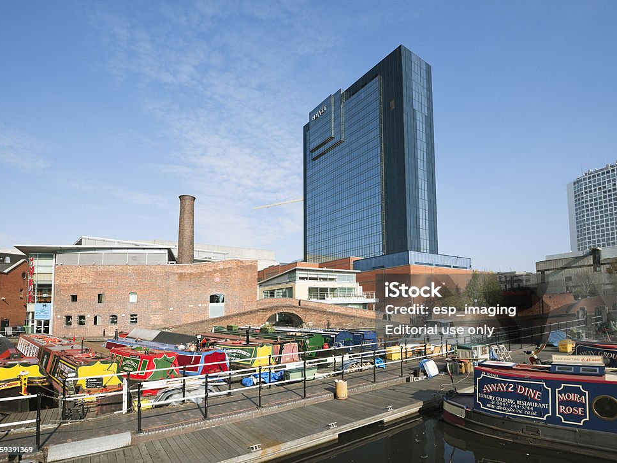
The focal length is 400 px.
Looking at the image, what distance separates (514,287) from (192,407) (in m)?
35.4

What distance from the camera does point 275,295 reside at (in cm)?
6429

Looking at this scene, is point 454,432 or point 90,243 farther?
point 90,243

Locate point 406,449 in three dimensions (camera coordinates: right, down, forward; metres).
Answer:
(2.71, 6.00, 11.01)

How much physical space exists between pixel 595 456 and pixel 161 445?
35.0 feet

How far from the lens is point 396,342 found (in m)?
24.6

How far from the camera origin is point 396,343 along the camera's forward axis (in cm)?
2526

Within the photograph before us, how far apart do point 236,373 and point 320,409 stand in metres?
3.09

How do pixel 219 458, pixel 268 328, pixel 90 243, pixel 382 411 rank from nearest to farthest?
1. pixel 219 458
2. pixel 382 411
3. pixel 268 328
4. pixel 90 243

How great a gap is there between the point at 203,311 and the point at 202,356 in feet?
91.4

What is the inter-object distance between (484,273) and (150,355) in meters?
51.5

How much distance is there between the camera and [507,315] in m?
29.8

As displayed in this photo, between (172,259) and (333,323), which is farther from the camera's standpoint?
(172,259)

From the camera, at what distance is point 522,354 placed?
952 inches

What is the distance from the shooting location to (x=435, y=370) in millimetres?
17701

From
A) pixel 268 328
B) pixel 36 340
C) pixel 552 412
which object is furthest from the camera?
pixel 268 328

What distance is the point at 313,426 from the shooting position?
36.6ft

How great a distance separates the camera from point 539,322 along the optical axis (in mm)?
32594

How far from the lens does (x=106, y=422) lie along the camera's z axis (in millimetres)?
10532

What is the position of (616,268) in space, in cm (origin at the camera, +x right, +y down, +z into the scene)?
(4364, 522, 5636)

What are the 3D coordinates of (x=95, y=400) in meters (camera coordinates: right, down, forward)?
(-6.49, 5.16, 12.25)

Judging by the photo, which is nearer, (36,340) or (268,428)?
(268,428)

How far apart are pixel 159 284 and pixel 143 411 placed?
32.9 meters
